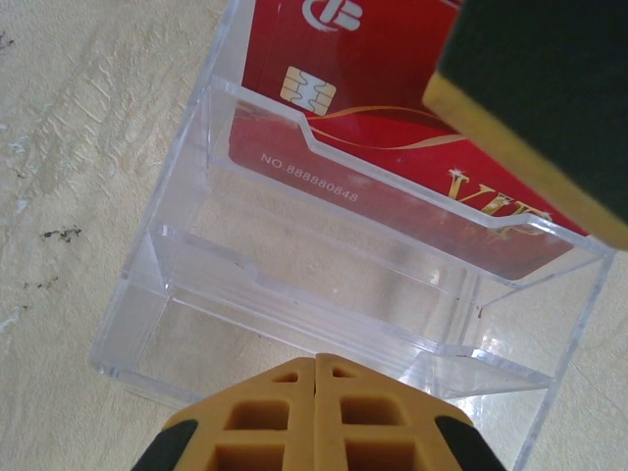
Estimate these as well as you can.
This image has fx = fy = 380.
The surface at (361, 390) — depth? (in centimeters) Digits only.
7.3
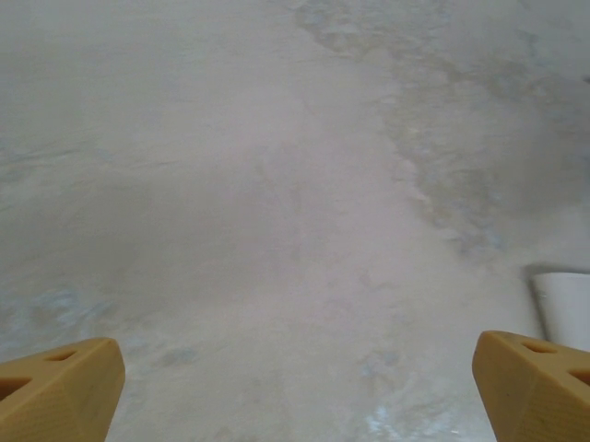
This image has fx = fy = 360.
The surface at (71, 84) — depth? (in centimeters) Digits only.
26.7
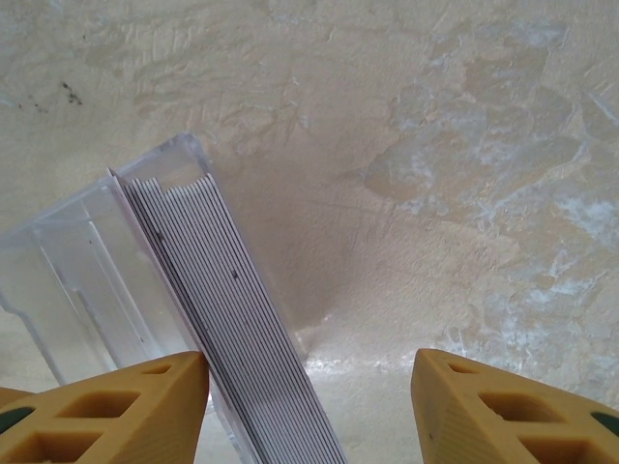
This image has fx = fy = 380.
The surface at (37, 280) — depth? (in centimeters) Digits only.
18.4
